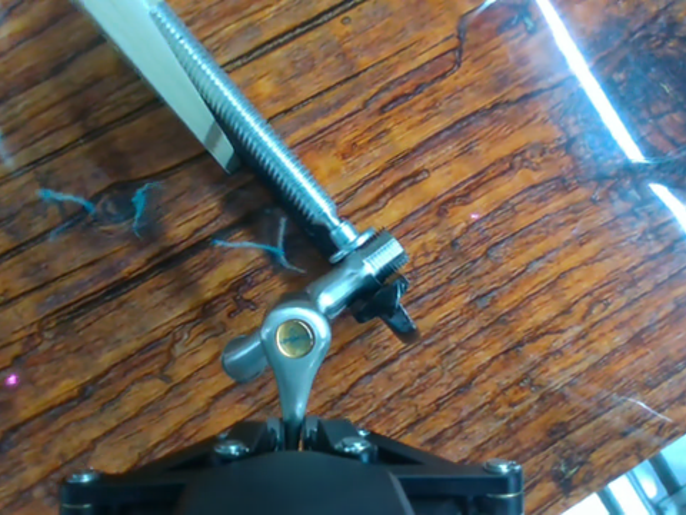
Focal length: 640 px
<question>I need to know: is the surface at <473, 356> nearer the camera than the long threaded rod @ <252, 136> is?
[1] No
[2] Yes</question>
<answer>1</answer>
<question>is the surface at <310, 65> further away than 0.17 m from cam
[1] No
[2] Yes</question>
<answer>2</answer>
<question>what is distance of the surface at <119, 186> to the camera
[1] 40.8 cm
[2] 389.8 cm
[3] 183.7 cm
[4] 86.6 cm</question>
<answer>1</answer>
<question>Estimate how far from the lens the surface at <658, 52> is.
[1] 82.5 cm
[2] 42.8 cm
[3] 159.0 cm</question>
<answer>2</answer>
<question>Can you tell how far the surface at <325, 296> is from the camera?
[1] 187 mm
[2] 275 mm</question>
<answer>2</answer>
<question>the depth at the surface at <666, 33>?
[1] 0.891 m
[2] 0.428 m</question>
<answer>2</answer>
